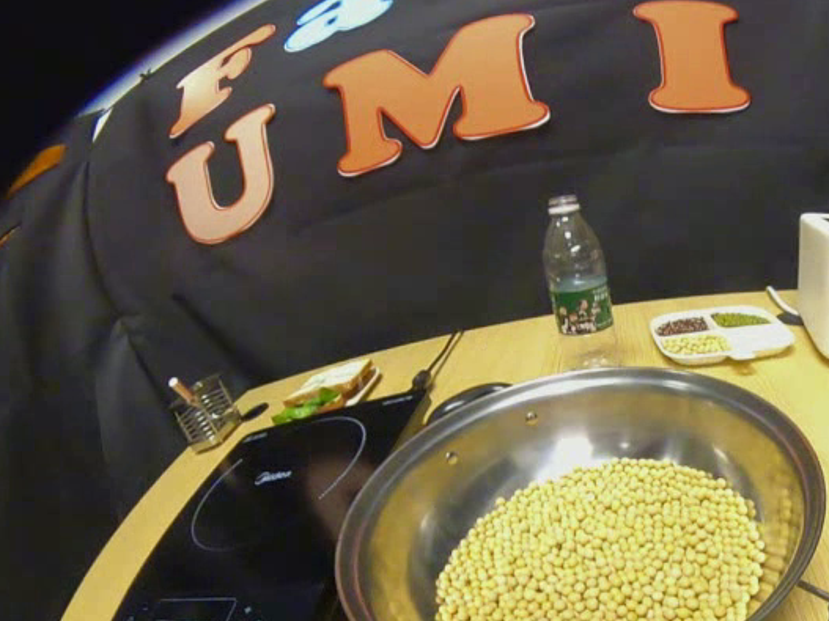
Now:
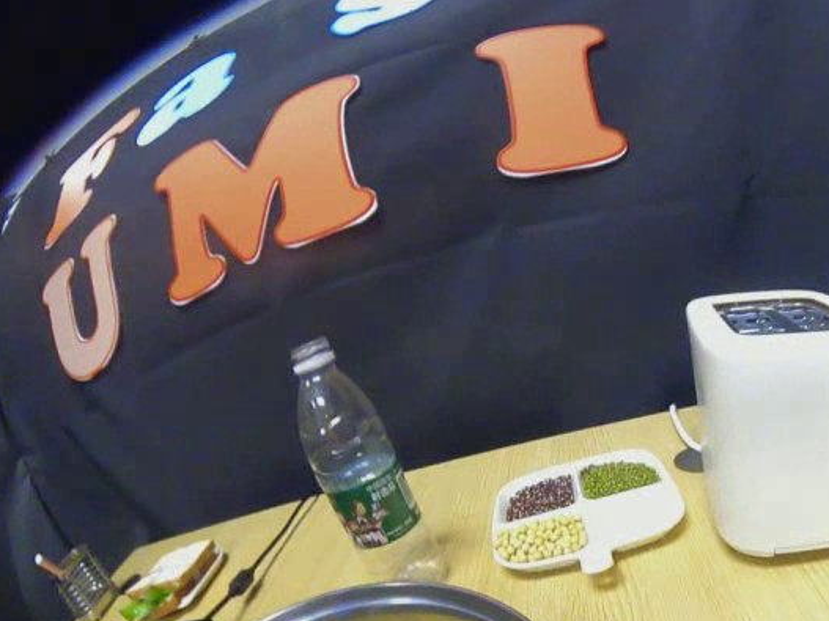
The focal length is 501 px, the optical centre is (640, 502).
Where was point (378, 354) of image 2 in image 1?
[528, 228]
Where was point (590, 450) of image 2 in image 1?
[711, 306]
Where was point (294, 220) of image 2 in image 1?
[473, 119]
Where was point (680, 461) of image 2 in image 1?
[781, 317]
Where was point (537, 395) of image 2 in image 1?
[660, 273]
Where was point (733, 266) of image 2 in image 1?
[823, 196]
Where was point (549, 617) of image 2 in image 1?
hidden
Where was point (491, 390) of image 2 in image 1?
[624, 265]
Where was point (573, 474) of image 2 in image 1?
[704, 316]
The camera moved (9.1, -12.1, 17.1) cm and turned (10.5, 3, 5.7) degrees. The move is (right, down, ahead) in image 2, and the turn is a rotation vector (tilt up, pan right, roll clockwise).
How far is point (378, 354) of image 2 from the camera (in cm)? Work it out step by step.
Match in image 1: (528, 228)
Lens distortion: too large to triangulate
Depth by eye: about 55.4 cm
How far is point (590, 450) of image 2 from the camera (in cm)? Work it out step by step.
Match in image 1: (711, 306)
Lens distortion: too large to triangulate
Depth by eye: about 52.6 cm
